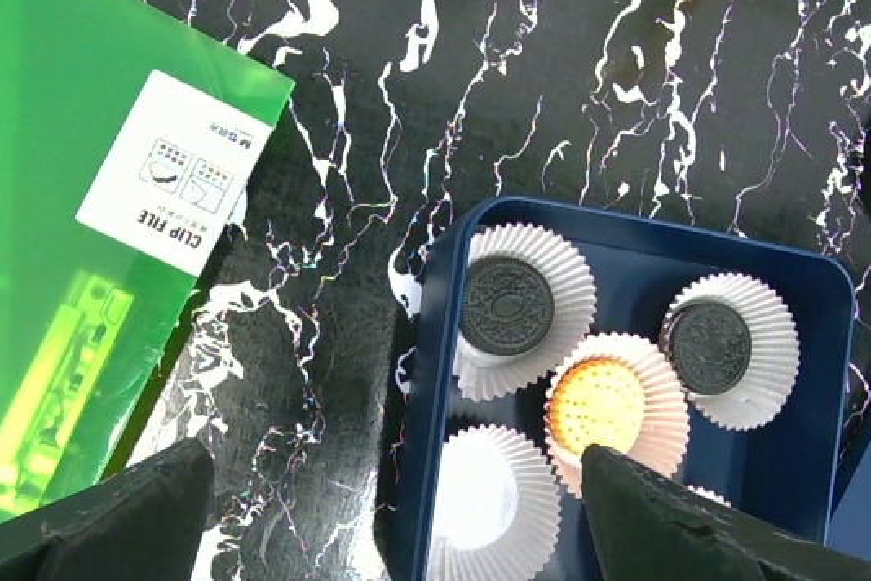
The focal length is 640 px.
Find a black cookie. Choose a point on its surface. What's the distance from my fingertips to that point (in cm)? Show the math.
Where the fingertips would meet: at (400, 457), depth ≈ 14.9 cm
Black cookie: at (509, 304), depth ≈ 29.3 cm
Ahead = object depth - fingertip depth = 29.3 - 14.9 = 14.4 cm
Right of the fingertips ≈ 4.8 cm
Down from the fingertips ≈ -5.2 cm
Distance = sqrt(ahead^2 + right^2 + down^2) = sqrt(14.4^2 + 4.8^2 + (-5.2)^2) = 16.0 cm
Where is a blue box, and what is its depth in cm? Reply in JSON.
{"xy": [773, 470], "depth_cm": 31.2}
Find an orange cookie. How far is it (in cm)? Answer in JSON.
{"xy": [599, 397], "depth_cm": 30.1}
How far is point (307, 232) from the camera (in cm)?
28.8
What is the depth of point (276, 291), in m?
0.29
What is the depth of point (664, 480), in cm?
11.6
